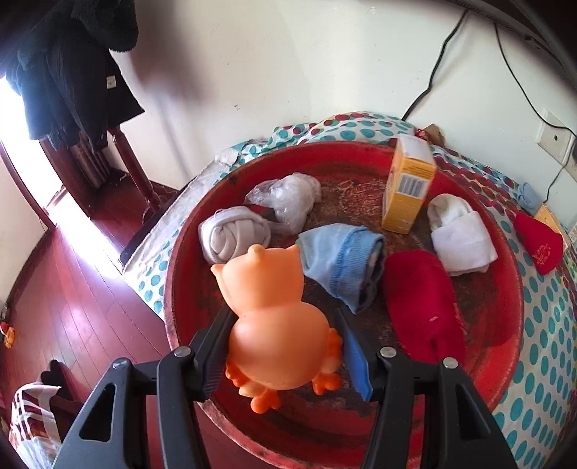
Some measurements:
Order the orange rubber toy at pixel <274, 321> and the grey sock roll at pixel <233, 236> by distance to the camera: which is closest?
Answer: The orange rubber toy.
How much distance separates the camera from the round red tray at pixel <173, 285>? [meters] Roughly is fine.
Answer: 0.15 meters.
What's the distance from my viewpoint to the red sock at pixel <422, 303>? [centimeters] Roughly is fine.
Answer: 11 centimeters.
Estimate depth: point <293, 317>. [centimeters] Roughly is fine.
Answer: 9 centimeters.
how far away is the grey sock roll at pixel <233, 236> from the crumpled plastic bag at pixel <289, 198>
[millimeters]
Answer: 58 millimeters.
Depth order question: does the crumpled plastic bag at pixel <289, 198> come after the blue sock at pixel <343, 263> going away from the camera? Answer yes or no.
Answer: Yes.
